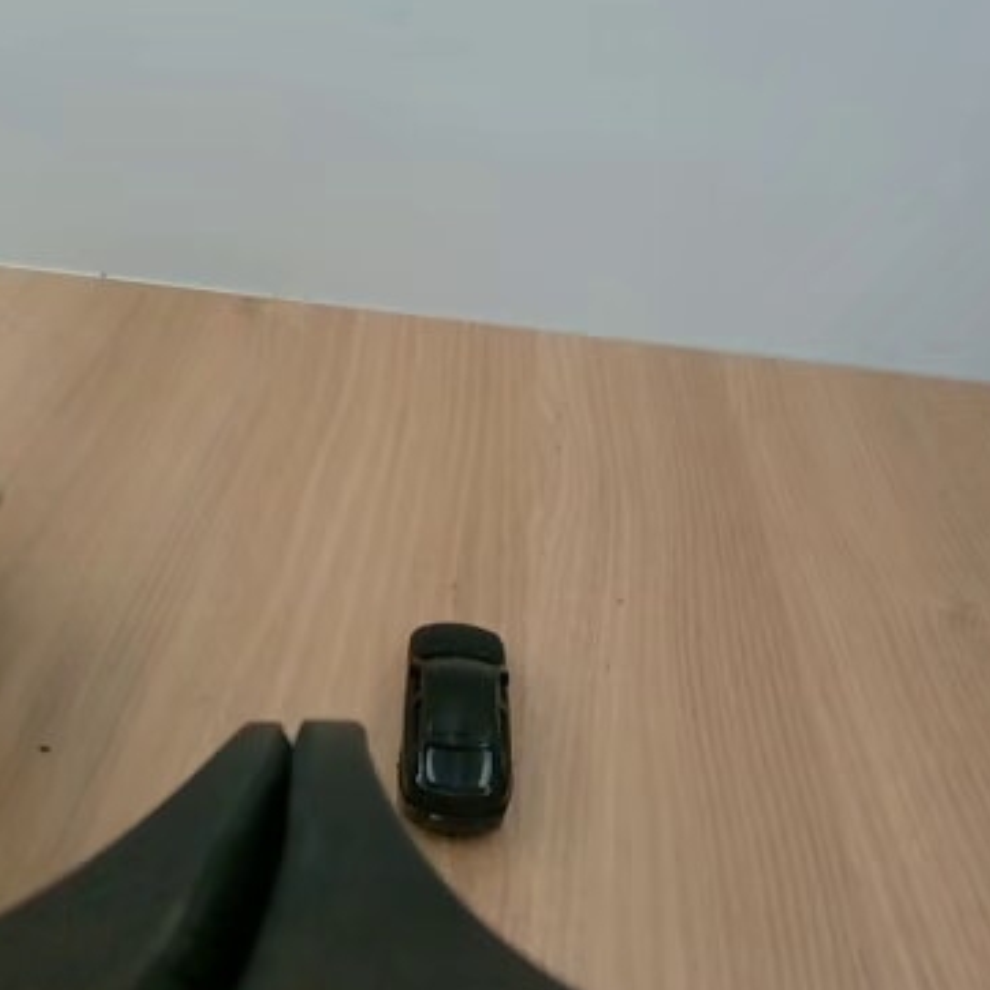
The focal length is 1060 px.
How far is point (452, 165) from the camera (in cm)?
44.9
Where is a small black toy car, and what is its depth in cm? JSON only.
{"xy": [455, 726], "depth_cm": 26.0}
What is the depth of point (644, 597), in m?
0.339
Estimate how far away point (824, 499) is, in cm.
39.2
